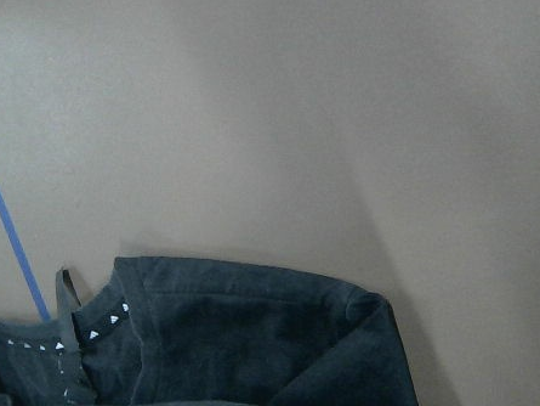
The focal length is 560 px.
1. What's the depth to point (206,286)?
Depth: 0.305 meters.
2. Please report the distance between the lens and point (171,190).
Estimated at 0.316 meters.
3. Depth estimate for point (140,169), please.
Close to 0.325 meters.
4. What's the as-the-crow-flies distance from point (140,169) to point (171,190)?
About 0.025 meters, straight-line.
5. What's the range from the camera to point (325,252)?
Around 0.274 meters.
